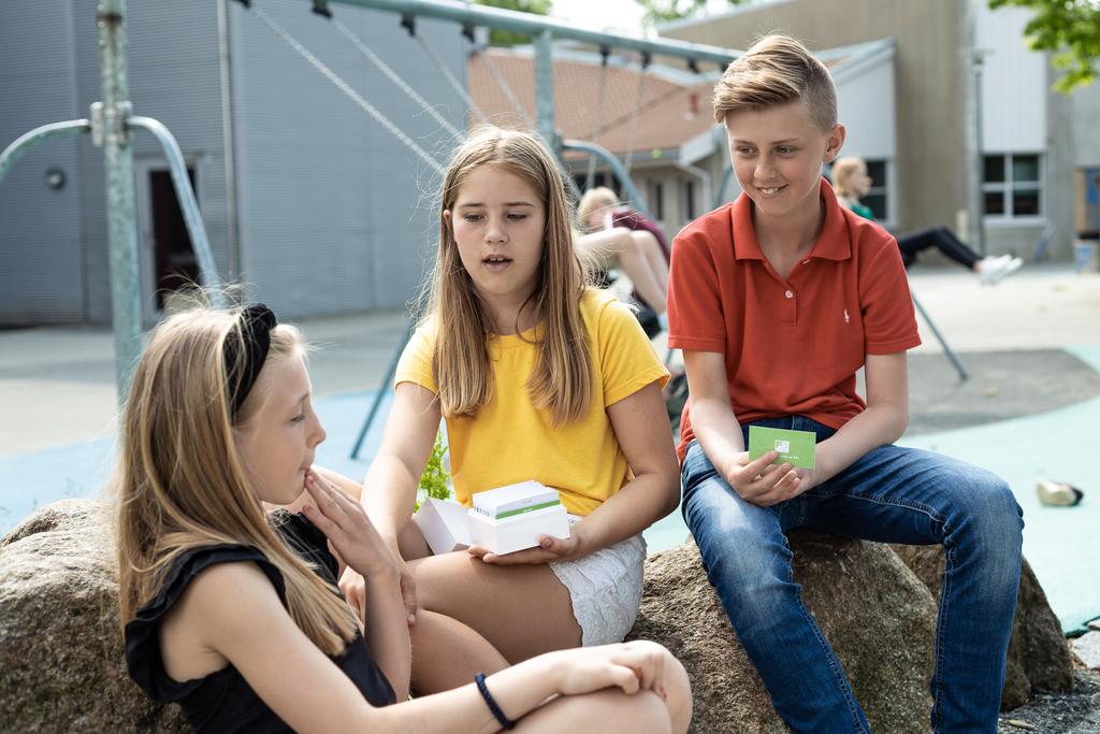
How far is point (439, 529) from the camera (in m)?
2.52
